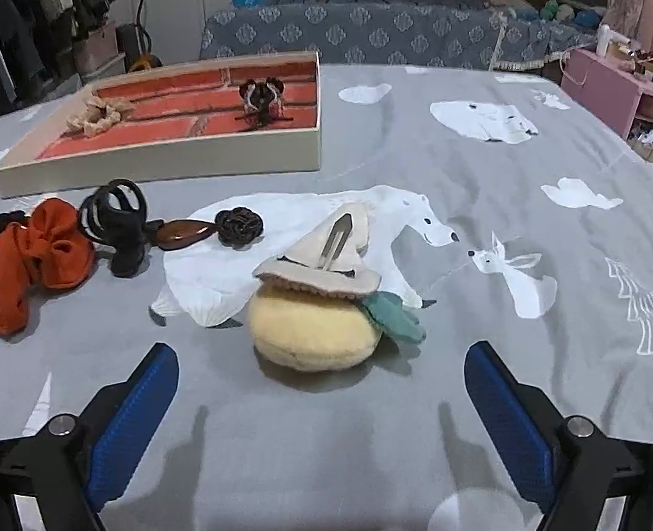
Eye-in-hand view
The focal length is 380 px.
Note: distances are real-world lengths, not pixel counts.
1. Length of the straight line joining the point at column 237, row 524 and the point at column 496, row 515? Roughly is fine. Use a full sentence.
The estimated distance from the point at column 496, row 515 to the point at column 237, row 524 is 4 inches.
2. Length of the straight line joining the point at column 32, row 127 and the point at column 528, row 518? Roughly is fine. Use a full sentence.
The estimated distance from the point at column 528, row 518 to the point at column 32, row 127 is 26 inches.
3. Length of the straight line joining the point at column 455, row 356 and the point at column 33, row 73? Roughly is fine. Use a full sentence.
The estimated distance from the point at column 33, row 73 to the point at column 455, row 356 is 84 inches.
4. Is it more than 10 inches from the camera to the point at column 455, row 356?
no
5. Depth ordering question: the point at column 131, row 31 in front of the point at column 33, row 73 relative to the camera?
no
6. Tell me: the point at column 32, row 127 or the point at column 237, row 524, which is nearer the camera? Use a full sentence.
Depth-wise, of the point at column 32, row 127 and the point at column 237, row 524, the nearer is the point at column 237, row 524.
